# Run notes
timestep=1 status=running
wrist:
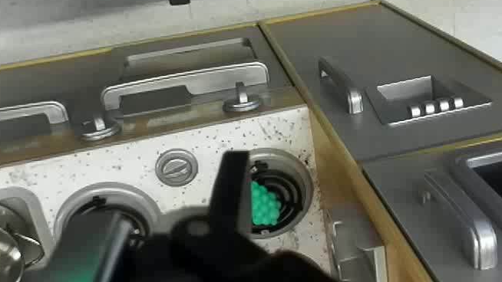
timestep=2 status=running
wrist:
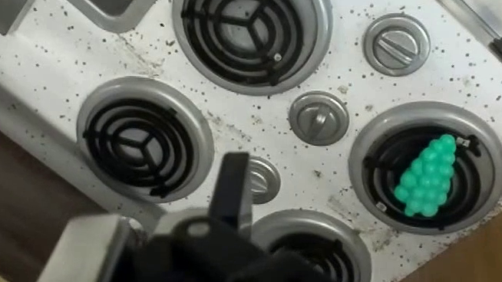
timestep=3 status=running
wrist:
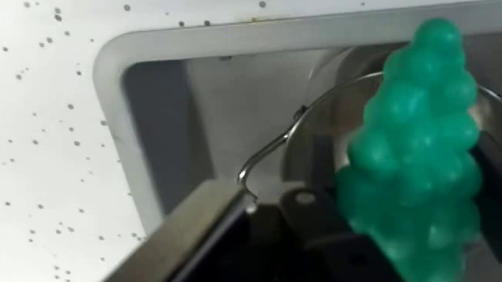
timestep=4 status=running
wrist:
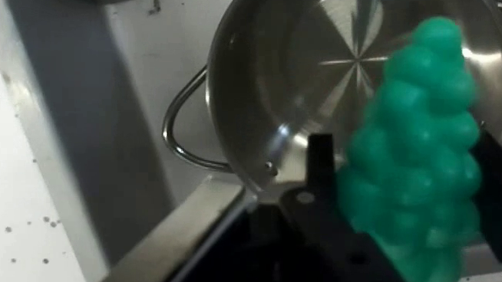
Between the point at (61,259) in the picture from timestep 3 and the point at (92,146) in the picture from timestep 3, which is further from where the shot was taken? the point at (61,259) in the picture from timestep 3
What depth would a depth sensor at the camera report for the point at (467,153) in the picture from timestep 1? 48.7 cm
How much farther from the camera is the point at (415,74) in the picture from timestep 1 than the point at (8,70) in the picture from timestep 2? 17.5 cm
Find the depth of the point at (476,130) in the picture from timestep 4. 14.0 cm
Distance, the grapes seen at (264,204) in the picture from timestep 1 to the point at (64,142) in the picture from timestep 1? 27.0 cm
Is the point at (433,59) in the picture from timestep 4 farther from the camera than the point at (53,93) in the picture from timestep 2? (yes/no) no
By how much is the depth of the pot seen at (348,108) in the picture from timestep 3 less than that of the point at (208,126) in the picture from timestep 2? 25.2 cm
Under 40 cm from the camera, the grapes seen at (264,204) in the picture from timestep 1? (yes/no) no
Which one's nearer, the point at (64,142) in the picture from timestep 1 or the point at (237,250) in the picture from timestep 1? the point at (237,250) in the picture from timestep 1
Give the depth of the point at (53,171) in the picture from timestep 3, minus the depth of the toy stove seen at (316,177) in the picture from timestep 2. -21.4 cm
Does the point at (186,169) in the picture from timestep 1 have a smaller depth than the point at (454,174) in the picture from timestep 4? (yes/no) no
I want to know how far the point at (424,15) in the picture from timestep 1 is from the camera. 126.9 cm
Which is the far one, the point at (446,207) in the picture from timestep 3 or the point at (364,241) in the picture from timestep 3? the point at (446,207) in the picture from timestep 3
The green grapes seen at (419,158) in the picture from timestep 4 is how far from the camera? 13.8 cm
